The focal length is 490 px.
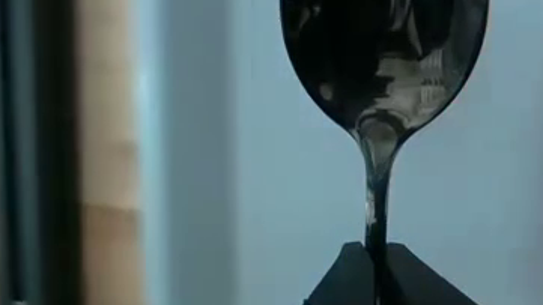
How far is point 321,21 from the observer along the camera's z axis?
0.307ft

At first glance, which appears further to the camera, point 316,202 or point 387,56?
point 316,202

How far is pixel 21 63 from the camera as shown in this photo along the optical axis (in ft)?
0.572

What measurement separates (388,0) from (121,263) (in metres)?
0.130

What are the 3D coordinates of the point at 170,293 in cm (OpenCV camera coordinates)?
(-3.2, 4.6, 15.9)

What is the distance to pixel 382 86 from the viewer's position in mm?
92

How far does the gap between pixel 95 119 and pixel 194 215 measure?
50 mm

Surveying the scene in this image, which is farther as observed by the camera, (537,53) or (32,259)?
(32,259)

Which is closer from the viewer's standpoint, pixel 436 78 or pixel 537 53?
pixel 436 78

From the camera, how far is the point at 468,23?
88 millimetres

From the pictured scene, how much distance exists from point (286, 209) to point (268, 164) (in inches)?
0.62

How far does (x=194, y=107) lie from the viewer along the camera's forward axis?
15.8 cm

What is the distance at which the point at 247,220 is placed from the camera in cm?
16.1

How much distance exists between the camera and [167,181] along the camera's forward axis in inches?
6.17

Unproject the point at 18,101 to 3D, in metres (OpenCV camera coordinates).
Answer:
(-0.084, -0.017, 0.176)

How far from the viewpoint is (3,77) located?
176 mm

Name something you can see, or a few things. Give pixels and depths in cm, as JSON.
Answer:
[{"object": "dark spoon", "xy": [384, 17], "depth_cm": 9.1}]

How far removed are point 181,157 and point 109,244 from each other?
4.5 cm
